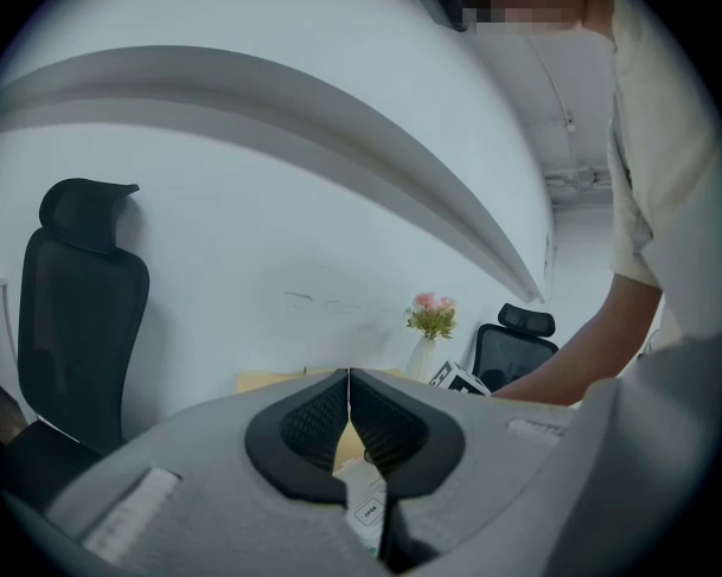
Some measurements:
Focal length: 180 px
The spot at pixel (x=222, y=148) appears at a camera distance of 30.8cm.
Along the camera's viewing axis, the spot at pixel (x=196, y=220) is 32.1cm out.
The camera's distance to the spot at pixel (x=215, y=356) comes out to 39.0cm.
The picture puts the spot at pixel (x=336, y=129) at a depth of 42.0cm.
